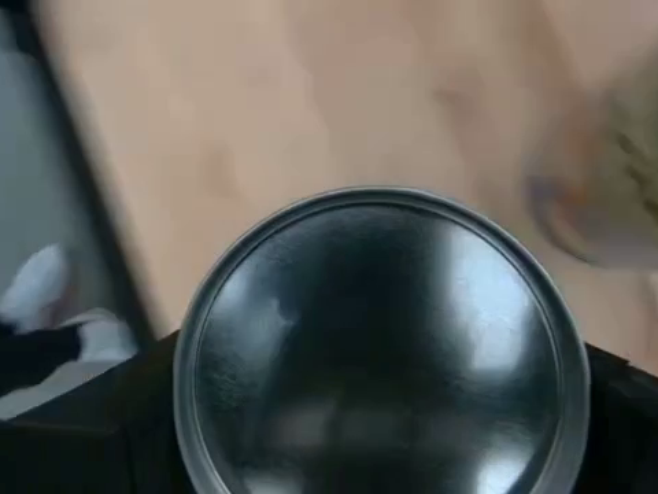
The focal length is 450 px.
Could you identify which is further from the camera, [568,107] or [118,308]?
[118,308]

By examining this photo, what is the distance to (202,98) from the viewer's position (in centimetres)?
19.5

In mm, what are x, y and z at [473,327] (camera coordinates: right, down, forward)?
(24, 13, 75)

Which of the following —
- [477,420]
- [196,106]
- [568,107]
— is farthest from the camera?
[196,106]

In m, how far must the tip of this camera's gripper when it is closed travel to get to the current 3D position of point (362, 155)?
0.093

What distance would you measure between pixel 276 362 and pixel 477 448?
0.118 ft

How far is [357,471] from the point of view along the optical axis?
73 millimetres

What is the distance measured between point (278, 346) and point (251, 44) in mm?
158

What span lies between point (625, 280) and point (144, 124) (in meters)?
0.208

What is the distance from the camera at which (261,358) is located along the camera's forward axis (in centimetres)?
7.4

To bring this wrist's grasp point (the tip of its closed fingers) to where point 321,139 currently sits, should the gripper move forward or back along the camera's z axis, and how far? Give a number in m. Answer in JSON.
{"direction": "forward", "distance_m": 0.077}

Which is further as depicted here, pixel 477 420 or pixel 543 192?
pixel 543 192

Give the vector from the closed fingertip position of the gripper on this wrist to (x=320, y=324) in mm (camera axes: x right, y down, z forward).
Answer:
(-10, -6, -34)

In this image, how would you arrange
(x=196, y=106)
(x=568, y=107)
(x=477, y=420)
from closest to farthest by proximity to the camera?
(x=477, y=420)
(x=568, y=107)
(x=196, y=106)

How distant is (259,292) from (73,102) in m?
0.186

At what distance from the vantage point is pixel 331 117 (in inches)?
7.29

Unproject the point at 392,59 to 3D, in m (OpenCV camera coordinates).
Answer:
(0.026, -0.076, 0.181)

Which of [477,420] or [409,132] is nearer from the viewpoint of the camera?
[477,420]

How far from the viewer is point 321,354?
75 millimetres

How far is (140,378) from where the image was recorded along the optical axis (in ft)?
0.226

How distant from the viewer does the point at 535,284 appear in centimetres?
7.5

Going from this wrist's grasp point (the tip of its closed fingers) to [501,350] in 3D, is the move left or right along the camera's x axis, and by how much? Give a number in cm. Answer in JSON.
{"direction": "right", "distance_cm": 2.0}

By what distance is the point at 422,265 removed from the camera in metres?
0.076

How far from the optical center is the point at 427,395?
0.074 meters

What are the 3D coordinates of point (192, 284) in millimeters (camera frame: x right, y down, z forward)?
(-60, 17, 195)

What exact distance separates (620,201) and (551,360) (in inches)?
2.23

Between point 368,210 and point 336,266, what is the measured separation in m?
0.011
